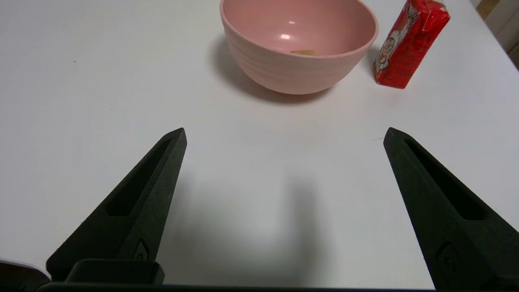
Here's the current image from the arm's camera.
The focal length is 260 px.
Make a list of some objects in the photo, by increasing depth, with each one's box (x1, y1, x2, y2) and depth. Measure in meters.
1. red juice box: [374, 0, 450, 88]; 0.248 m
2. pink bowl: [220, 0, 378, 94]; 0.317 m

